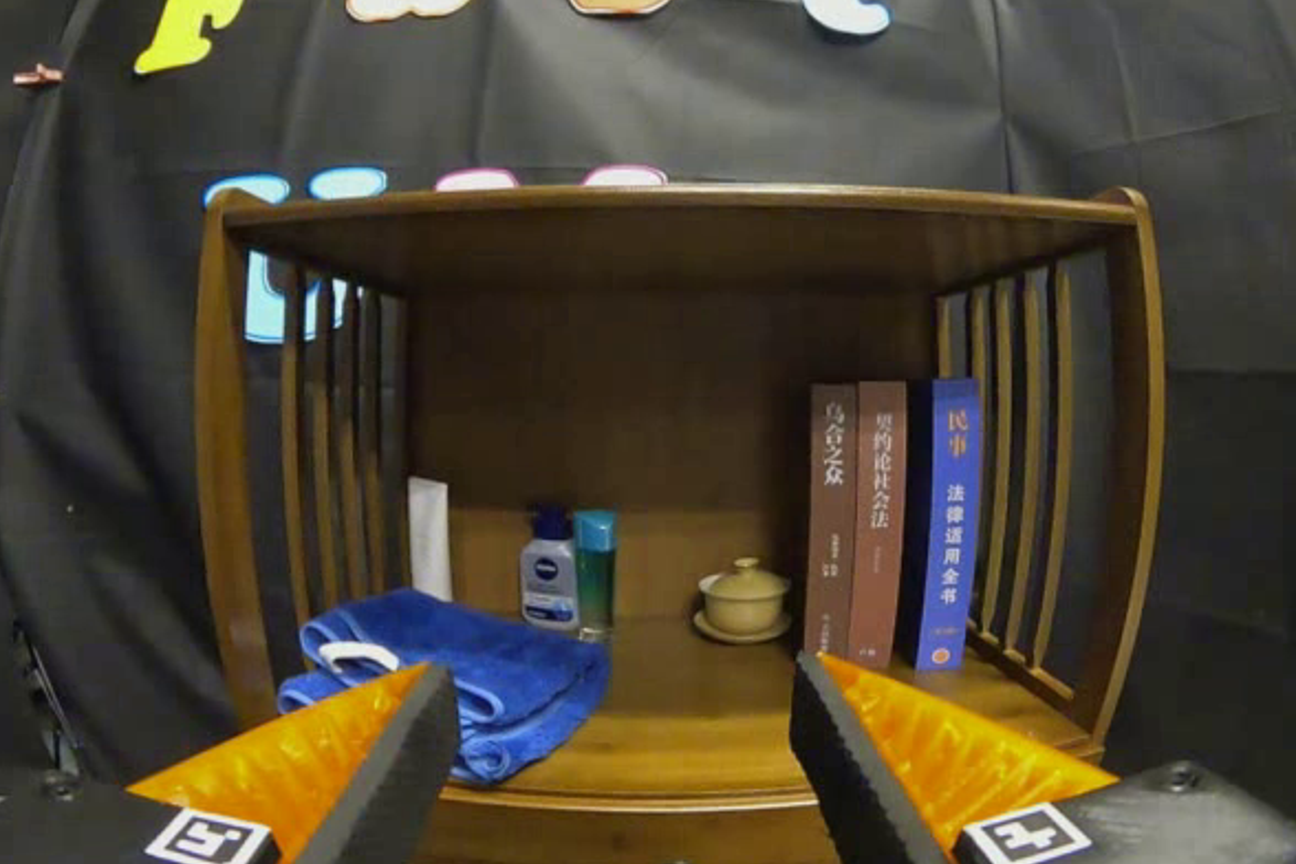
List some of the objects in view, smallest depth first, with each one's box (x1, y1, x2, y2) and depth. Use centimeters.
1. blue towel: [300, 588, 602, 725]; 43.3 cm
2. blue book: [899, 379, 983, 672]; 51.7 cm
3. brown book: [846, 381, 908, 670]; 53.8 cm
4. brown book: [800, 384, 860, 657]; 54.0 cm
5. beige lidded teacup: [701, 558, 789, 637]; 60.2 cm
6. green bottle: [573, 509, 617, 641]; 62.0 cm
7. white tube: [408, 476, 454, 602]; 63.6 cm
8. clear bottle: [520, 505, 580, 635]; 66.2 cm

